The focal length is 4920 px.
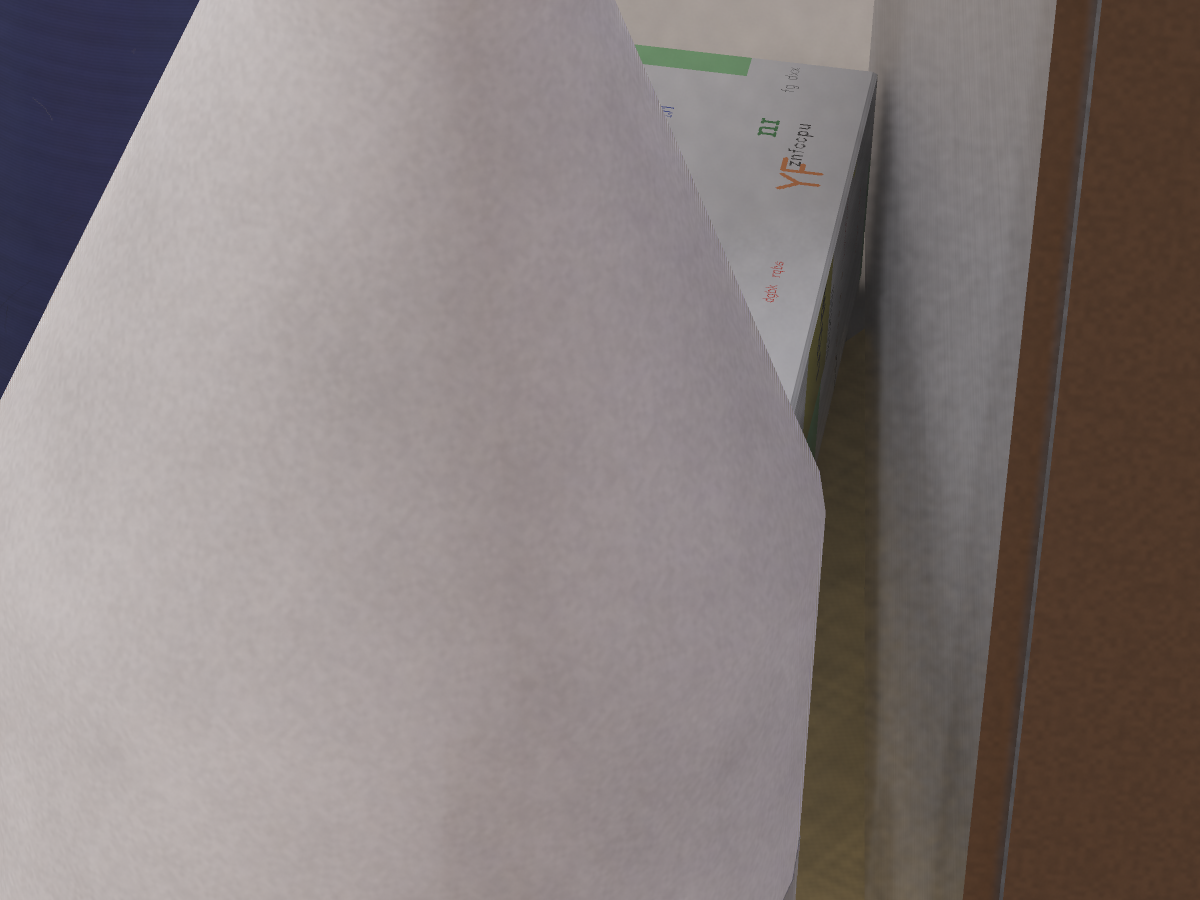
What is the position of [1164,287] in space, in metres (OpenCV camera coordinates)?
(0.050, -0.014, 0.433)

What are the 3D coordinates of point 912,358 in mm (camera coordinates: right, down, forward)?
(41, -12, 647)

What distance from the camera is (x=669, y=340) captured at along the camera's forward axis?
0.411m

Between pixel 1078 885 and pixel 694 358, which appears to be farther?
pixel 1078 885

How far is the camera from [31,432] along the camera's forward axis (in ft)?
1.380

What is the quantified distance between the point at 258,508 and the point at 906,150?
314mm

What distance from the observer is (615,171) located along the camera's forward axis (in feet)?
1.332

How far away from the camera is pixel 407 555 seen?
1.320 ft

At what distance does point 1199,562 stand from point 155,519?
3.96 inches

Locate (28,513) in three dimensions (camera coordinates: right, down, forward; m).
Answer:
(-0.049, 0.005, 0.418)

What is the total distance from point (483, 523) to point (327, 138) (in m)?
0.034

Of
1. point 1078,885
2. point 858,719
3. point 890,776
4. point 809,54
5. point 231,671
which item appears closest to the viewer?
point 231,671

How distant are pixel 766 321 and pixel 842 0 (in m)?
0.191

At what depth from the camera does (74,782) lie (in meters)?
0.420

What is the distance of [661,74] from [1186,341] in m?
0.381

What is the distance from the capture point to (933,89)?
635 millimetres

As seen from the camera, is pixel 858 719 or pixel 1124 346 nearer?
pixel 1124 346

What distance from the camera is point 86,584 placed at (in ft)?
1.352

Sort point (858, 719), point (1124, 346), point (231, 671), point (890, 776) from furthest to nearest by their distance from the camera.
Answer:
point (858, 719), point (890, 776), point (1124, 346), point (231, 671)

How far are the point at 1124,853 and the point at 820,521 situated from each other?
0.181 ft

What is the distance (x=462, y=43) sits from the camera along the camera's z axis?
395 millimetres

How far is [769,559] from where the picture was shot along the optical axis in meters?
0.421
